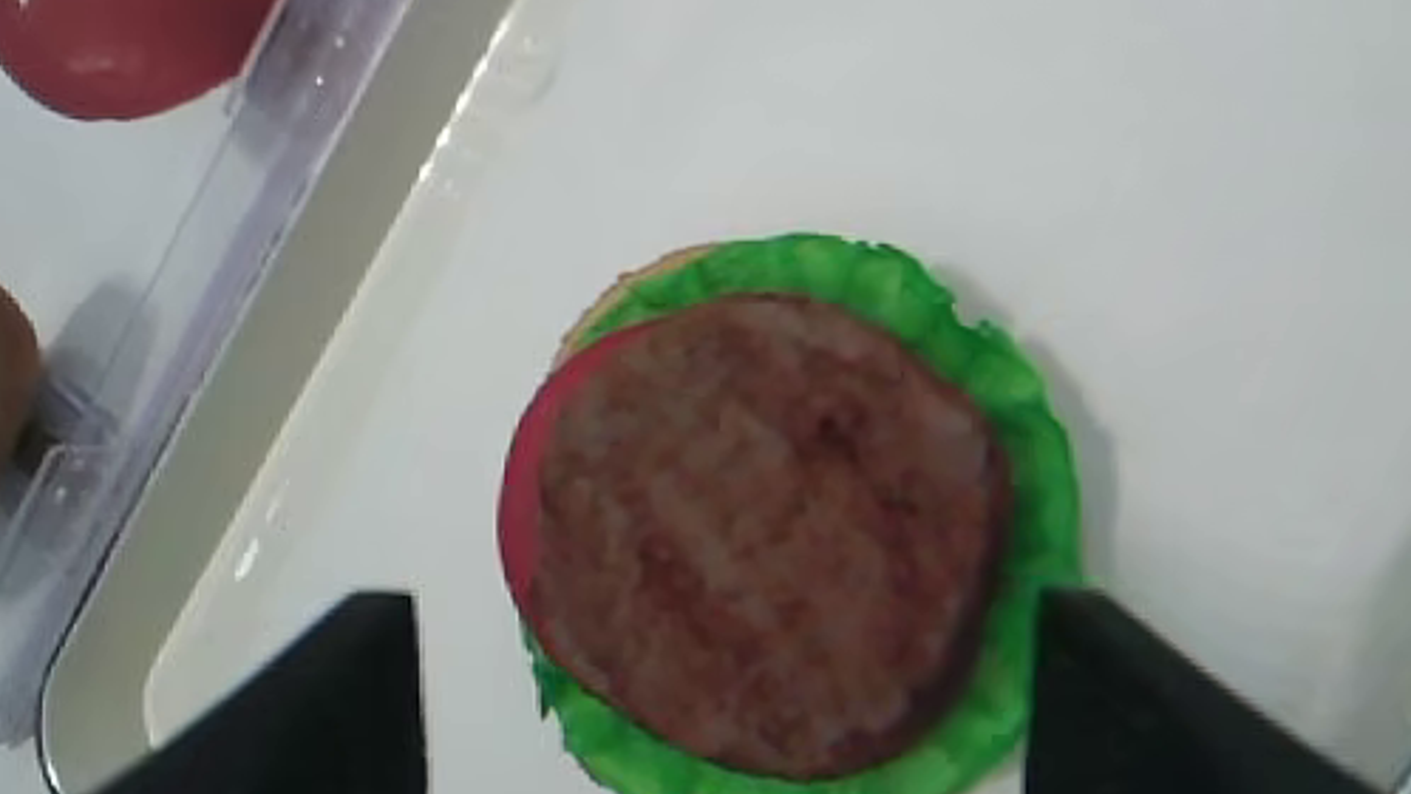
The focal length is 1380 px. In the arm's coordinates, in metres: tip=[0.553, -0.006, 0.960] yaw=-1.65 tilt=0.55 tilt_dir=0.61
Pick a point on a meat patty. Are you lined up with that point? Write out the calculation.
Meat patty: at (772, 497)
Going straight down, the gripper lands at: (978, 569)
Gap right in the image ≈ -0.037 m
Gap up in the image ≈ 0.012 m
Image right, in the arm's axes = (cos(yaw), sin(yaw)) = (cos(-1.65), sin(-1.65)) = (-0.079, -0.997)
Image up, in the arm's axes = (-sin(yaw), cos(yaw)) = (0.997, -0.079)
Move = gap right × image right + gap up × image up = -0.037 × (-0.079, -0.997) + 0.012 × (0.997, -0.079) = (0.015, 0.036) m
Target = tip + move = (0.553, -0.006) + (0.015, 0.036) = (0.568, 0.030) m
Distance to move = √(0.015² + 0.036²) = 0.039 m
Lined up (within 0.02 m)? 0.039 ≥ 0.02, so no
